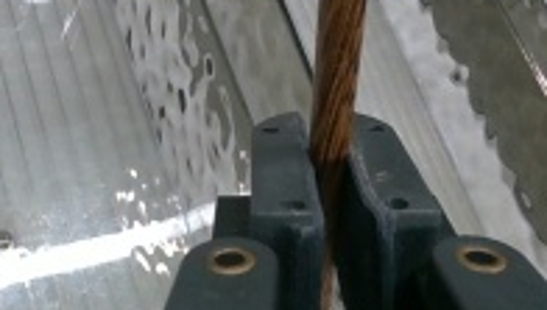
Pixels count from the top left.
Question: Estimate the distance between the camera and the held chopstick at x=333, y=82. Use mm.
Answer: 89 mm, roughly.

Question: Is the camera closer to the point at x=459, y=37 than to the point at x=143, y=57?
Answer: no

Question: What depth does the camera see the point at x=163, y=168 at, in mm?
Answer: About 269 mm.

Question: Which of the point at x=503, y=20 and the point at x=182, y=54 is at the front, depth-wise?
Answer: That's the point at x=182, y=54.

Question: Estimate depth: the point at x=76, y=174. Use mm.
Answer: Estimated at 251 mm.

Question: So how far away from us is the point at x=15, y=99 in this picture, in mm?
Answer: The point at x=15, y=99 sits about 252 mm away.

